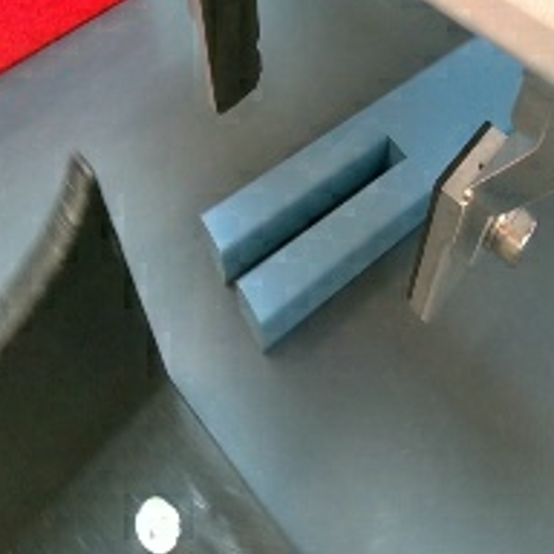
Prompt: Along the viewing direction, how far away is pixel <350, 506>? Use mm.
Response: 131 mm

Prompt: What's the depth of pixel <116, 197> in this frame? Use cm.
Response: 18.1 cm

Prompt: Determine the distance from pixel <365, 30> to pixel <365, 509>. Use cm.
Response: 17.5 cm

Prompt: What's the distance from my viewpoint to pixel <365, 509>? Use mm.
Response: 131 mm

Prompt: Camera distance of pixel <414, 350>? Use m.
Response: 0.152 m

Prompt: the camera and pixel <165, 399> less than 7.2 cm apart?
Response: no

